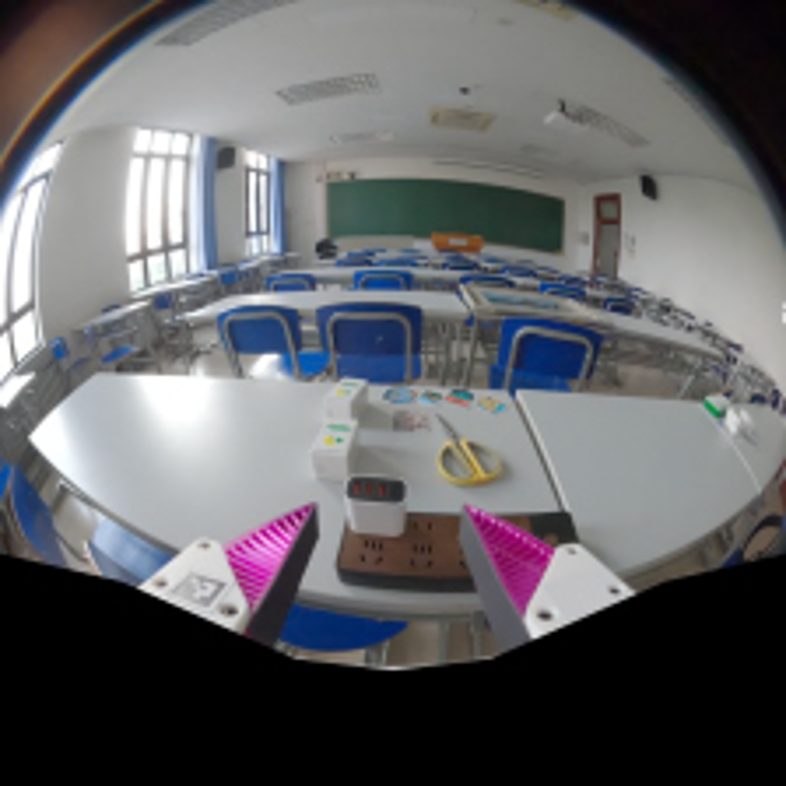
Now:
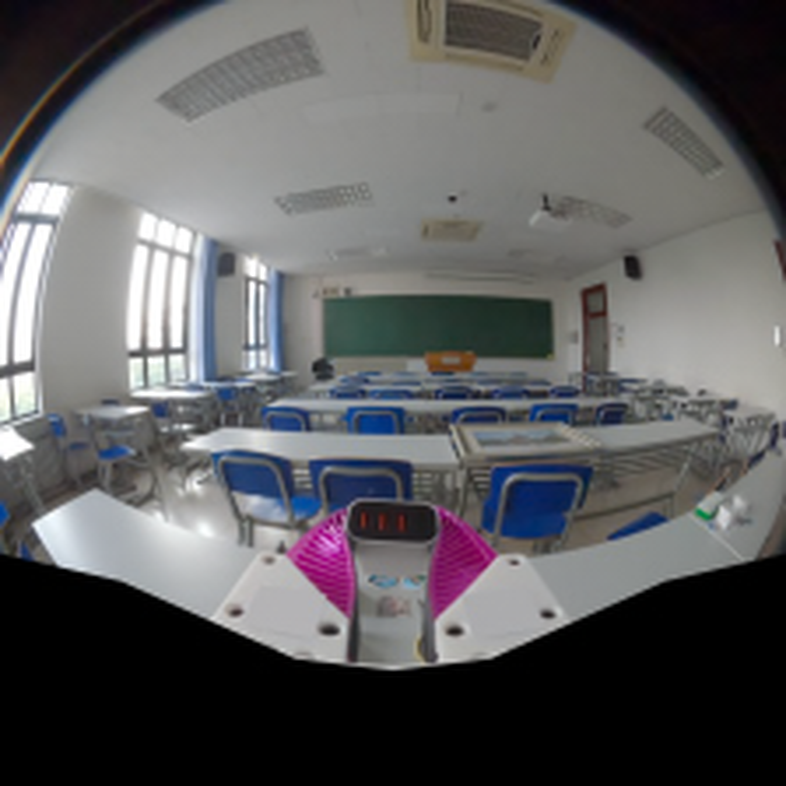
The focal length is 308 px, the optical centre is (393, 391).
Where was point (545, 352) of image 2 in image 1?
[554, 247]
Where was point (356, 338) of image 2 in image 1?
[360, 219]
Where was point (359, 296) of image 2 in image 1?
[364, 179]
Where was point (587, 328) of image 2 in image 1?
[599, 232]
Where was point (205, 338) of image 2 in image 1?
[205, 229]
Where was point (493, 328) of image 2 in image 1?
[502, 216]
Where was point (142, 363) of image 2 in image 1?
[142, 264]
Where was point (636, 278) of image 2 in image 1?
[652, 198]
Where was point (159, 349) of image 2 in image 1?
[159, 247]
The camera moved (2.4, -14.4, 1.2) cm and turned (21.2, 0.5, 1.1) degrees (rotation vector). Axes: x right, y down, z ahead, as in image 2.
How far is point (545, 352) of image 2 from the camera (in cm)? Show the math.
In image 1: (554, 247)
Lens distortion: too large to triangulate
Depth ≈ 709.2 cm
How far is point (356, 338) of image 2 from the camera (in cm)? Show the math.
In image 1: (360, 219)
Lens distortion: too large to triangulate
Depth ≈ 715.1 cm
